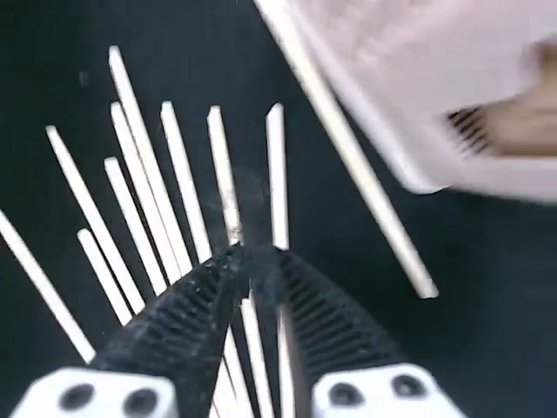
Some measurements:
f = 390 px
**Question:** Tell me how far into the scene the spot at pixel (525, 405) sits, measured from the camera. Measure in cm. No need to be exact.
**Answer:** I'd estimate 23 centimetres.

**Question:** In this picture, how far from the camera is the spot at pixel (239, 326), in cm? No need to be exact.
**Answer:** Close to 20 centimetres.

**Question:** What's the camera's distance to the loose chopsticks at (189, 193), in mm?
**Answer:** It's roughly 192 millimetres from the lens.

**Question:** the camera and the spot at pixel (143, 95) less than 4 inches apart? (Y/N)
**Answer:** N.

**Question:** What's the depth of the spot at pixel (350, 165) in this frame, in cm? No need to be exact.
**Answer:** Roughly 20 centimetres.

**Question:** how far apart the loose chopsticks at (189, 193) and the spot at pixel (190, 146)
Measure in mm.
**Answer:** My estimate is 23 millimetres.

